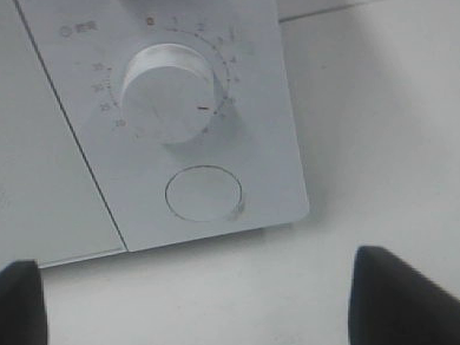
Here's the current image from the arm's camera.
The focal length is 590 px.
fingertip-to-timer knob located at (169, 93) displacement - 4 millimeters left / 10 millimeters up / 114 millimeters forward
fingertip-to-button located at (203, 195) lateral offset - 11 millimeters right
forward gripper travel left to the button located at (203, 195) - 146 millimeters
